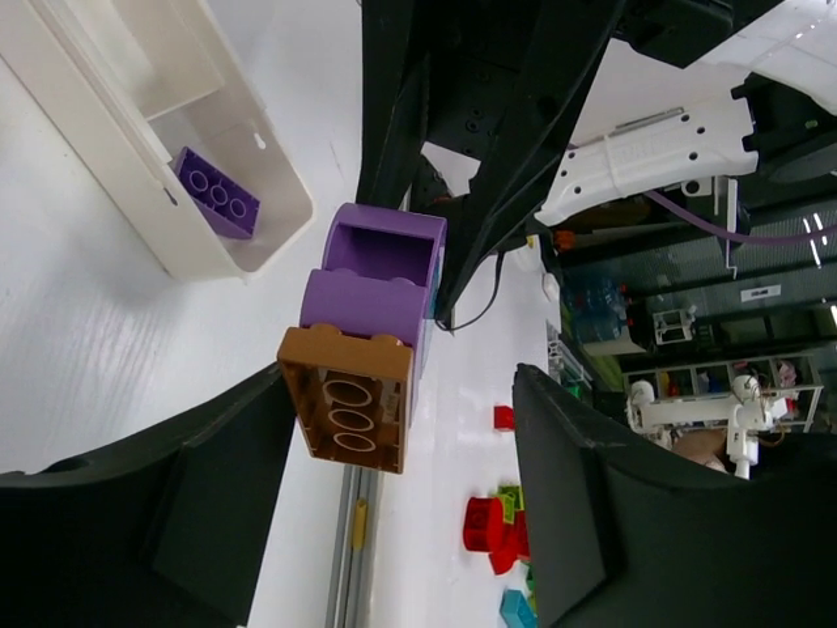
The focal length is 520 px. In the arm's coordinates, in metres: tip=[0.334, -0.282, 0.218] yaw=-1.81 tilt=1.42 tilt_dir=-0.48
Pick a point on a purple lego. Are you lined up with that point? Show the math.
Purple lego: pixel (225, 203)
Spot straight below the gripper: (62, 437)
Offset right in the picture ≈ 0.049 m
Offset up in the picture ≈ 0.160 m
Picture right, in the arm's axes = (cos(yaw), sin(yaw)) = (cos(-1.81), sin(-1.81)) = (-0.237, -0.972)
Picture up, in the arm's axes = (-sin(yaw), cos(yaw)) = (0.972, -0.237)
Move = offset right · picture right + offset up · picture up = 0.049 · (-0.237, -0.972) + 0.160 · (0.972, -0.237) = (0.144, -0.086) m
Goal = tip + move = (0.334, -0.282) + (0.144, -0.086) = (0.478, -0.368) m
Distance to move = √(0.144² + (-0.086)²) = 0.168 m
Lined up (within 0.02 m)? 0.168 ≥ 0.02, so no
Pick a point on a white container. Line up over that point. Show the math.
White container: pixel (140, 81)
Spot straight below the gripper: (62, 437)
Offset right in the picture ≈ -0.017 m (measured in the arm's xy plane; from this camera angle, the point appears right of the landing spot)
Offset up in the picture ≈ 0.217 m
Picture right, in the arm's axes = (cos(yaw), sin(yaw)) = (cos(-1.81), sin(-1.81)) = (-0.237, -0.972)
Picture up, in the arm's axes = (-sin(yaw), cos(yaw)) = (0.972, -0.237)
Move = offset right · picture right + offset up · picture up = -0.017 · (-0.237, -0.972) + 0.217 · (0.972, -0.237) = (0.215, -0.035) m
Goal = tip + move = (0.334, -0.282) + (0.215, -0.035) = (0.549, -0.317) m
Distance to move = √(0.215² + (-0.035)²) = 0.218 m
Lined up already (within 0.02 m)? 0.218 ≥ 0.02, so no
